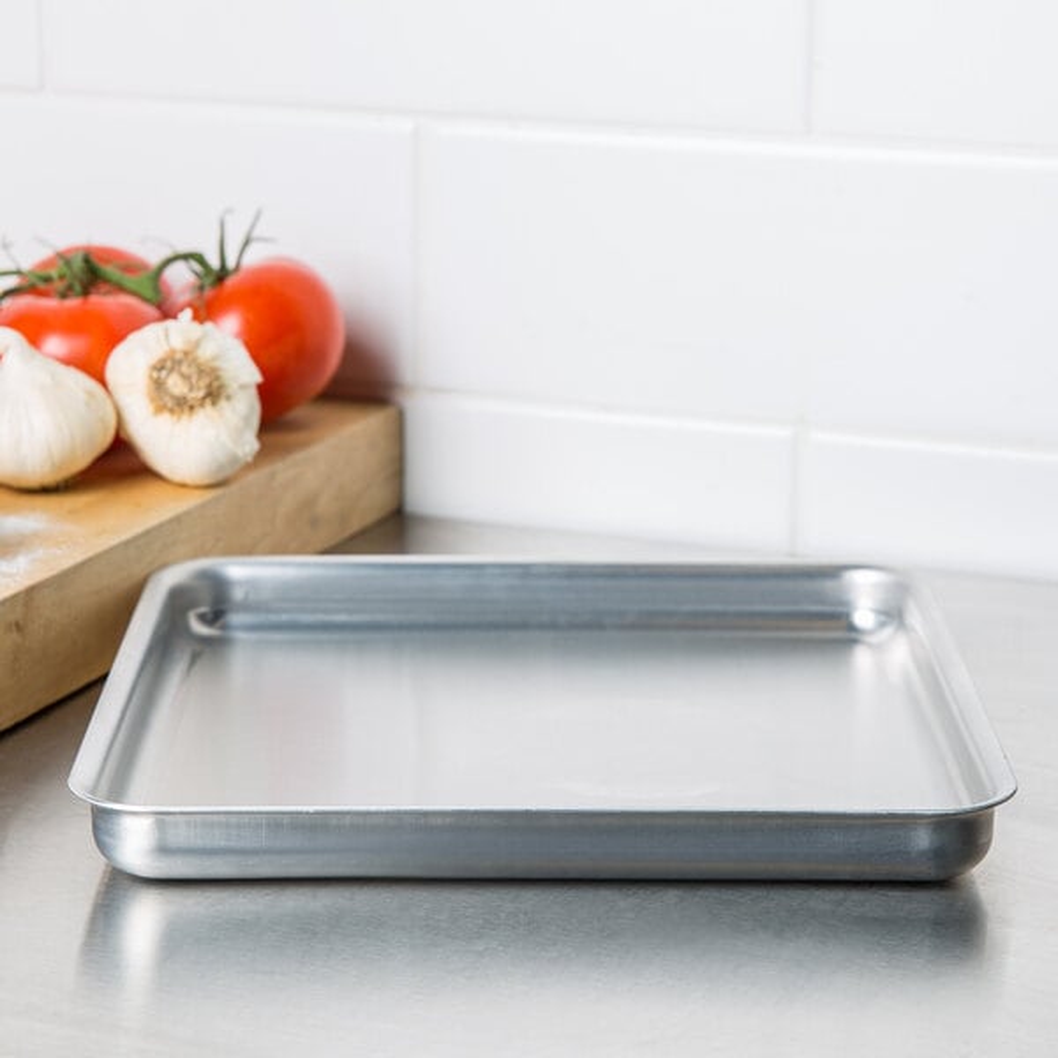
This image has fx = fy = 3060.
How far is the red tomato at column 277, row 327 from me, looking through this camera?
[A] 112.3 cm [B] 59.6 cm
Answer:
A
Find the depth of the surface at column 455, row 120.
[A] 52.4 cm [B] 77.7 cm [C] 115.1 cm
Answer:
C
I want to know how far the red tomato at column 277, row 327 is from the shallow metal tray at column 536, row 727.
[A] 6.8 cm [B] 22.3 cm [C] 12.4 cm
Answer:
B
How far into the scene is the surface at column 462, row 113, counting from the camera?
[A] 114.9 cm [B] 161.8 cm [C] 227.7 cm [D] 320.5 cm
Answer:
A
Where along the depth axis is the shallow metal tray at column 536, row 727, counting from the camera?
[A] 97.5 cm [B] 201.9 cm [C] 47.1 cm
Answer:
A
